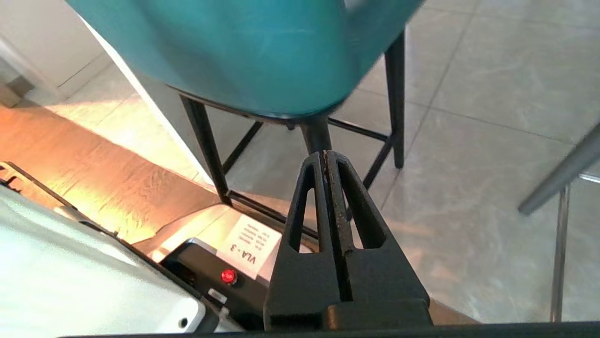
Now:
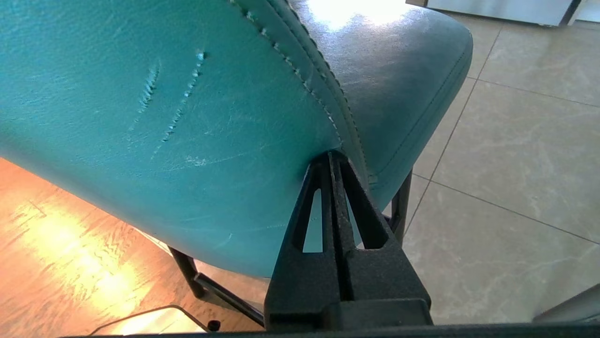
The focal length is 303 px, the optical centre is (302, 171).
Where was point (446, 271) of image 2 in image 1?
[444, 178]
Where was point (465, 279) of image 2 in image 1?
[461, 183]
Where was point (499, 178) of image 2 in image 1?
[492, 99]
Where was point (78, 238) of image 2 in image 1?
[122, 183]
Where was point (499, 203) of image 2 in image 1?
[491, 120]
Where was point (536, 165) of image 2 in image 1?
[527, 85]
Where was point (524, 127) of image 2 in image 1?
[516, 53]
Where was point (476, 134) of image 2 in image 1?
[471, 64]
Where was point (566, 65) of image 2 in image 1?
out of view
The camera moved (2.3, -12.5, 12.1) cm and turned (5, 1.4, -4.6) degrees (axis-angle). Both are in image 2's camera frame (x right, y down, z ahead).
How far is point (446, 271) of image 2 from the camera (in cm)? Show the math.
Match in image 1: (444, 178)
Lens distortion: small
With the camera's turn undone = (444, 178) rotated by (-5, -1.4, 4.6) degrees = (434, 215)
Shift in y = 215 − 271 = -56 px
Pixels from centre = 215 − 171 = 44 px
Depth = (focal length × move down − pixels from centre × move ahead) ÷ shift = (303 × (-12.5) − 44 × 12.1) ÷ (-56) = (-3787.5 − 532.4) ÷ (-56) = -4319.9 ÷ (-56) = 77.1 cm
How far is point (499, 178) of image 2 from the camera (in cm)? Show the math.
Match in image 1: (492, 99)
Lens distortion: small
With the camera's turn undone = (492, 99) rotated by (-5, -1.4, 4.6) degrees = (483, 142)
Shift in y = 142 − 178 = -36 px
Pixels from centre = 142 − 171 = -29 px
Depth = (focal length × move down − pixels from centre × move ahead) ÷ shift = (303 × (-12.5) − (-29) × 12.1) ÷ (-36) = (-3787.5 − (-350.9)) ÷ (-36) = -3436.6 ÷ (-36) = 95.5 cm
